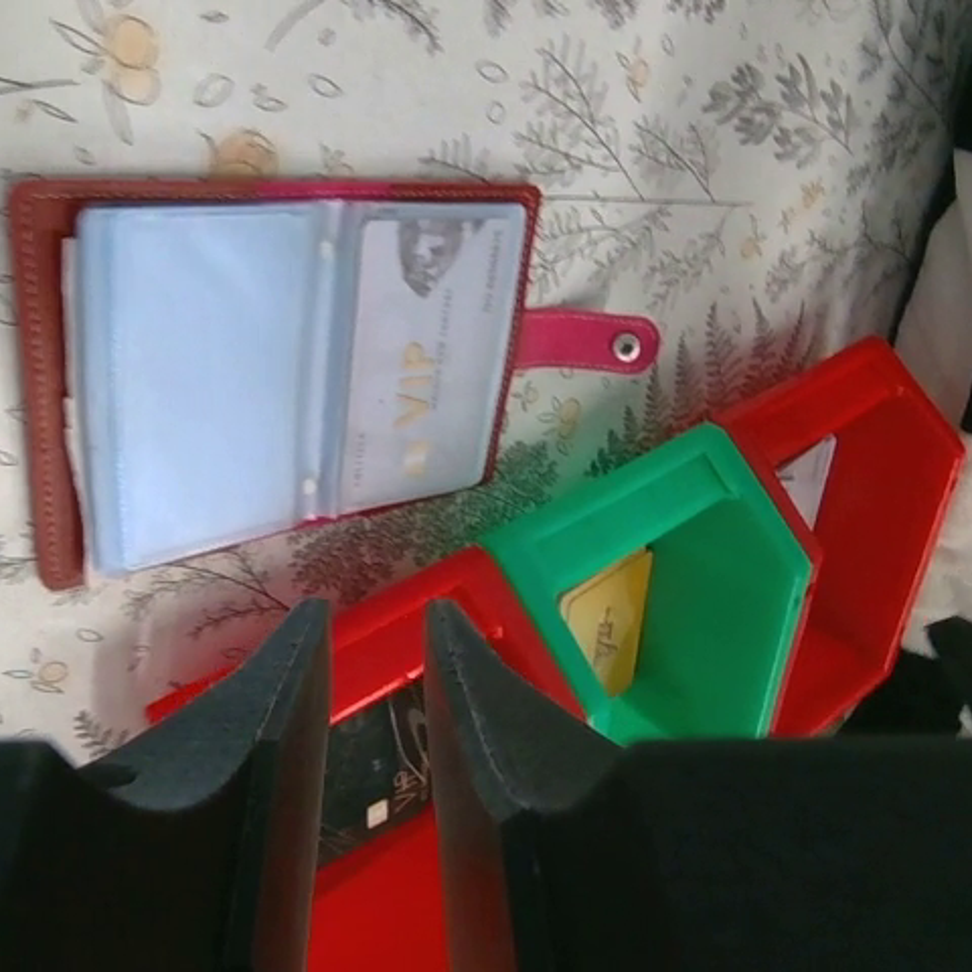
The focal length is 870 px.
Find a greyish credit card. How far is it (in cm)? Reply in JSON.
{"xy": [440, 252], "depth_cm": 25.2}
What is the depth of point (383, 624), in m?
0.267
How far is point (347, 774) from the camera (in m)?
0.309
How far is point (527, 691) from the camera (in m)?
0.099
